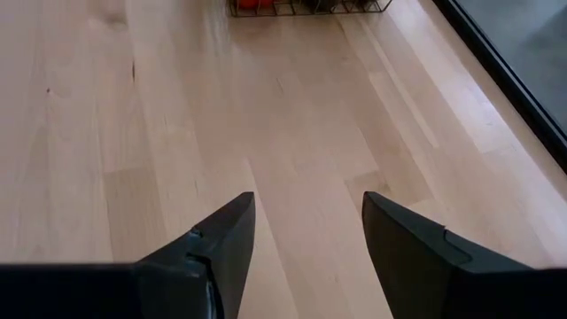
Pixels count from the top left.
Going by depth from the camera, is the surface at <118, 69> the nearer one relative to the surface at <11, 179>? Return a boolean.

false

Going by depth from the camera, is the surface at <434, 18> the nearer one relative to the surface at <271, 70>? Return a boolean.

false

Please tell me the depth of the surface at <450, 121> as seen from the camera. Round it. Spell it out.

fifteen inches

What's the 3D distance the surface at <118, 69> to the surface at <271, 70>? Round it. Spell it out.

seven inches

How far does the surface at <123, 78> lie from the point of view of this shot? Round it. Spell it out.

thirteen inches

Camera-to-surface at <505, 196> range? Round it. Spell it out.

thirteen inches

